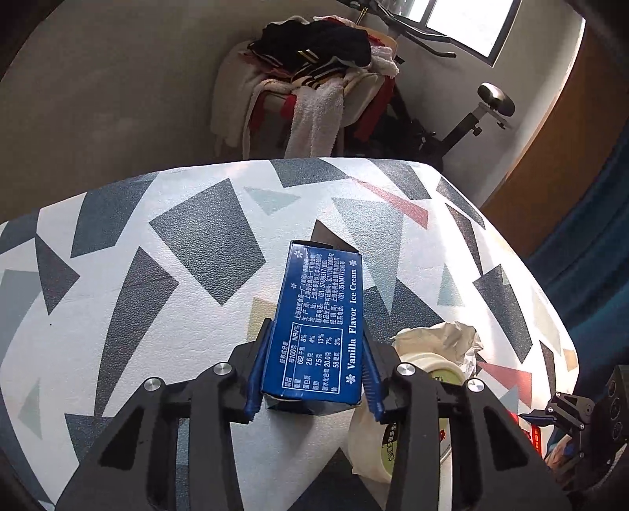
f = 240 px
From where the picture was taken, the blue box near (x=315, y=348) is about 0.10 m away.
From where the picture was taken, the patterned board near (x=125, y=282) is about 0.16 m away.
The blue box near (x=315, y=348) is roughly 0.04 m across.
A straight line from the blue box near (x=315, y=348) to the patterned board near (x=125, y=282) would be 0.17 m long.
